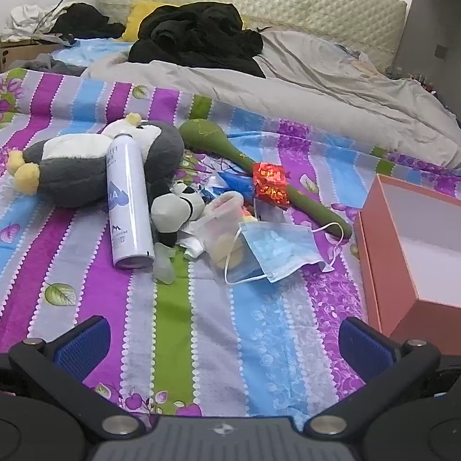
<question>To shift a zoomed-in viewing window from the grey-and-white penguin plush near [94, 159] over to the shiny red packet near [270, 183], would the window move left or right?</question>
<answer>right</answer>
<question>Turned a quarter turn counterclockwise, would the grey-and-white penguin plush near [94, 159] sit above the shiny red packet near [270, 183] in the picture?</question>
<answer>no</answer>
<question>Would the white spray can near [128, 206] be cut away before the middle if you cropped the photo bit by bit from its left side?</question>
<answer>yes</answer>
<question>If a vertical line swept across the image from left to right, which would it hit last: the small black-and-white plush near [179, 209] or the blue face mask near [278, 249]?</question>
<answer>the blue face mask</answer>
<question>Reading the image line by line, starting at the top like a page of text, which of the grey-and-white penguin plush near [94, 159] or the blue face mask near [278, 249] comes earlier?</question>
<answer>the grey-and-white penguin plush</answer>
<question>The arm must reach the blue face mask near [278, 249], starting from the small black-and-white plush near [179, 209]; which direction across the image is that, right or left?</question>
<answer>right</answer>
